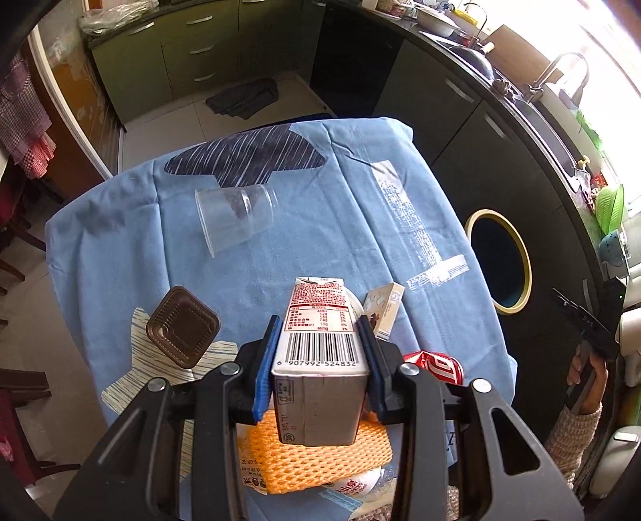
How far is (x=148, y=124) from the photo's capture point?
1.17 metres

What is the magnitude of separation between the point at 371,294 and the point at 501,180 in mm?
690

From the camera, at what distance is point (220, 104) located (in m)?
1.27

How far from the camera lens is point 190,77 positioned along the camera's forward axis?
3.484 feet

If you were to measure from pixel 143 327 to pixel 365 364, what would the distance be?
27.2 cm

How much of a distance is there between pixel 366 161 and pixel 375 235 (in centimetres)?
12.2

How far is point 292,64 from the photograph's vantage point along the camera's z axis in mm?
1346

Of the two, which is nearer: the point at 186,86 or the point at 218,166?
the point at 218,166

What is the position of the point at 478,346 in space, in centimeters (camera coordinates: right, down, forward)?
(23.5, 12.3, 29.0)

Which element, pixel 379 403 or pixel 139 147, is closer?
pixel 379 403

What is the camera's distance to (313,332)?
0.10 metres

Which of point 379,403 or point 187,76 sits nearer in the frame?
point 379,403

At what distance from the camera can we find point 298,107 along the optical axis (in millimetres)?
1351

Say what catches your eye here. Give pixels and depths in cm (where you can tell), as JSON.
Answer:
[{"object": "orange foam net", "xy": [313, 461]}, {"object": "clear plastic cup", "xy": [236, 219]}, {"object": "brown square tray", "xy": [182, 333], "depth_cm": 24.0}, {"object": "bench", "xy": [313, 225], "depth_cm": 30.7}, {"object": "milk carton", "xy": [321, 345], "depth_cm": 9.5}, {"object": "crushed red can", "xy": [439, 365], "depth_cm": 22.5}]

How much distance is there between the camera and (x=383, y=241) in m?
0.32

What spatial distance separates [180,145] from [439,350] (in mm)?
1519

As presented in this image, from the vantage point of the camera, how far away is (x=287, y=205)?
309 millimetres

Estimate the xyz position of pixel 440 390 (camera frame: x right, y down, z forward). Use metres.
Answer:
(0.038, 0.039, 0.061)
